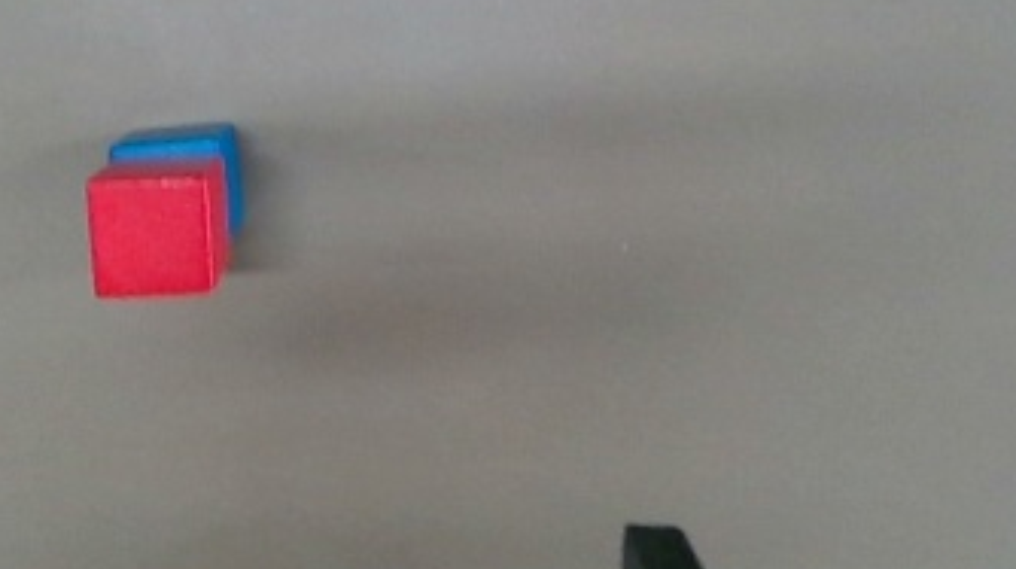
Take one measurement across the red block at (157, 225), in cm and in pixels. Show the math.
Real span ≈ 5.3 cm
Edges: (155, 161), (160, 292)
Span in pixels = √((160 − 155)² + (292 − 161)²) = 131 px
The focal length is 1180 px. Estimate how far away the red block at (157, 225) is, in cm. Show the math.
Distance from the camera = focal length × real span / span in pixels = 1180 × 5.3 / 131 = 47.7 cm
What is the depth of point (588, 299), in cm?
56.9
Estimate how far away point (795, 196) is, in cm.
55.9
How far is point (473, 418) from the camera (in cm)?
57.9
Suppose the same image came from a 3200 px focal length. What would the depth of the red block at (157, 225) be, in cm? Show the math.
Distance from the camera = focal length × real span / span in pixels = 3200 × 5.3 / 131 = 129.5 cm
